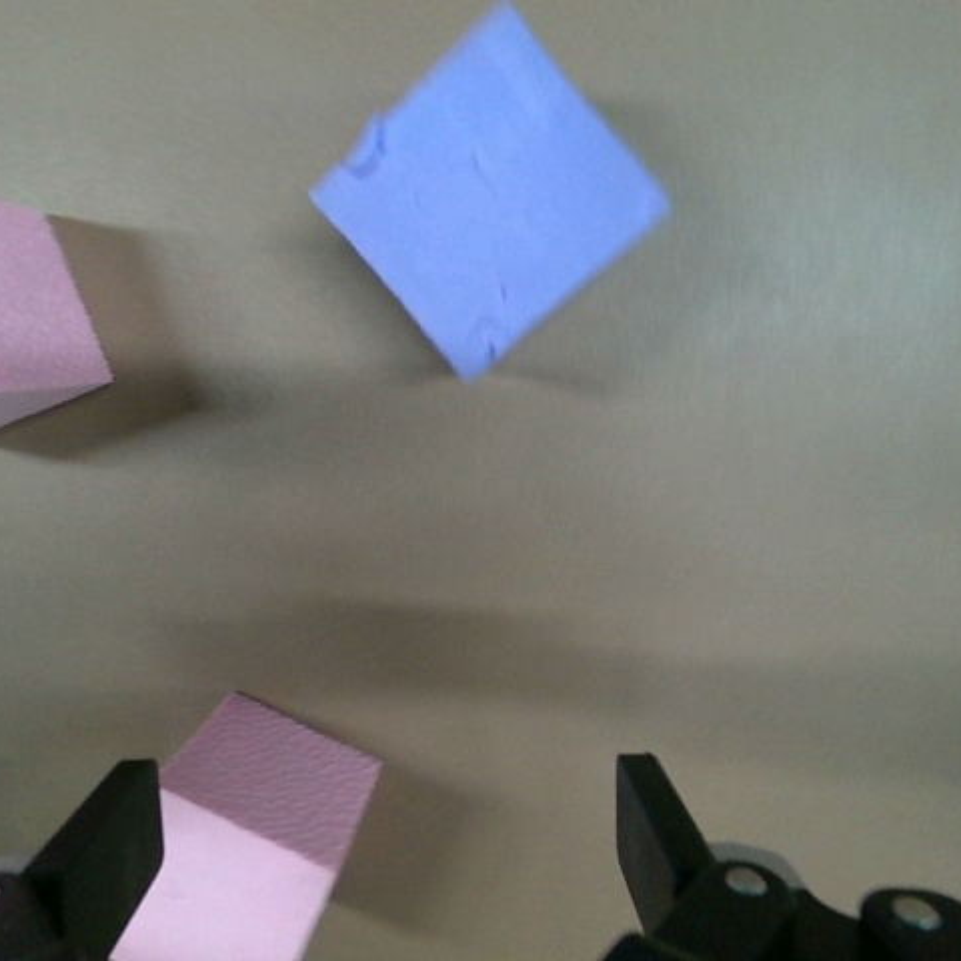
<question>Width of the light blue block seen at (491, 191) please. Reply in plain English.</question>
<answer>Close to 61 millimetres.</answer>
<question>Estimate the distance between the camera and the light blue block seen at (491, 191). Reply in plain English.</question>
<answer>178 millimetres.</answer>
